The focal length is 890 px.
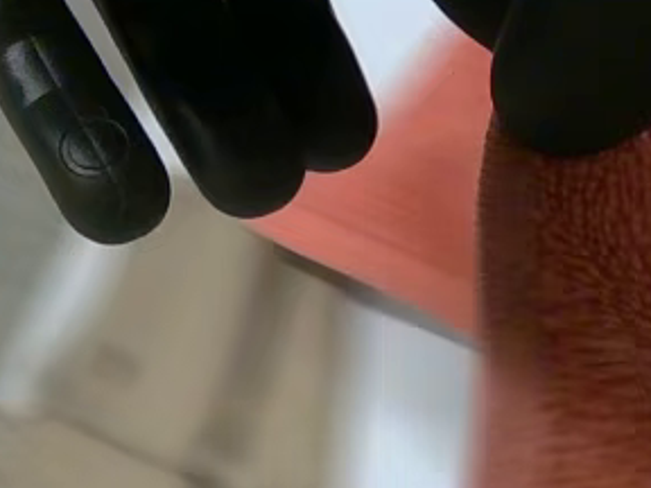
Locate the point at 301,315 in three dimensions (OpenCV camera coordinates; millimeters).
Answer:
(-9, 26, 332)

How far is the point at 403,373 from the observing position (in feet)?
0.983

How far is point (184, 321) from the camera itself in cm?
36.4

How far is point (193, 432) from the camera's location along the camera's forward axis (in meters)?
0.335

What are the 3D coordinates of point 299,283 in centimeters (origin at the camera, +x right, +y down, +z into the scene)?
(-1.0, 1.5, 33.7)

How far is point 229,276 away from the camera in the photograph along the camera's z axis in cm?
35.5

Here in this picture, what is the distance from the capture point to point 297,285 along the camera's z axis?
336mm

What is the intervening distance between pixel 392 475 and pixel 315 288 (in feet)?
0.263

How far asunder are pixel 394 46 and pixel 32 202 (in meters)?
0.391

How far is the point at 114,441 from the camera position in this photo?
1.178ft

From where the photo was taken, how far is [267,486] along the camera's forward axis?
0.304m

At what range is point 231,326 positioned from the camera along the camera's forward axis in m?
0.344

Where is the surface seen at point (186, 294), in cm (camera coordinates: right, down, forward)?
(-5.7, 2.1, 37.0)

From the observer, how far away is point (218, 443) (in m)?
0.325
